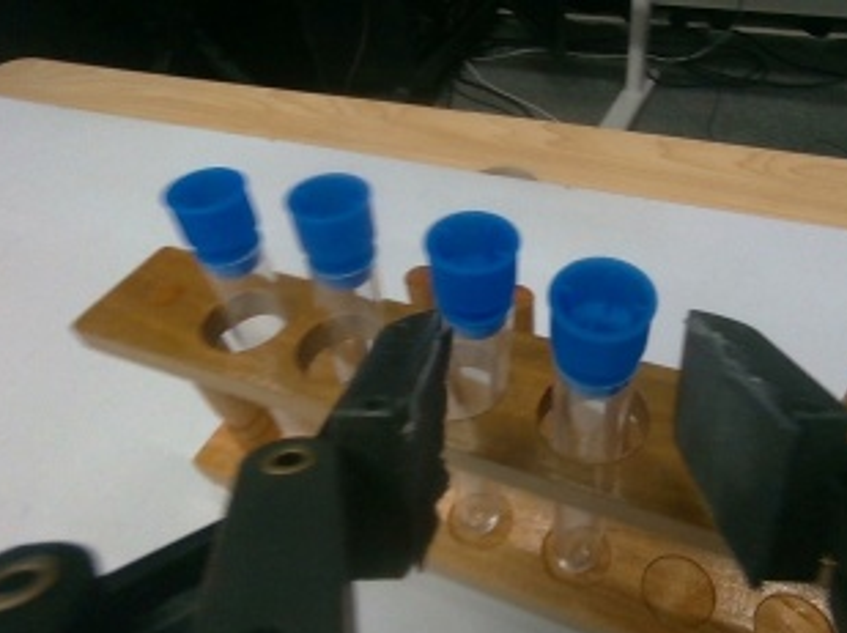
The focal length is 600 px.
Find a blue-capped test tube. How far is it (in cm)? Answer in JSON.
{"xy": [327, 198], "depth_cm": 11.6}
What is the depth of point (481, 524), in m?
0.181
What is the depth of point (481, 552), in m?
0.177
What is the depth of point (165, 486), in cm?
21.7
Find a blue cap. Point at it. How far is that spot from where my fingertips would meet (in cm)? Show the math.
Where the fingertips would meet: at (550, 363), depth: about 11.2 cm
Blue cap: at (472, 239), depth: about 10.2 cm
Forward = object depth - fingertip depth = 10.2 - 11.2 = -1.0 cm
Right of the fingertips: about -1.4 cm
Down from the fingertips: about -2.2 cm
Distance = sqrt(forward^2 + right^2 + down^2) = sqrt((-1.0)^2 + (-1.4)^2 + (-2.2)^2) = 2.8 cm
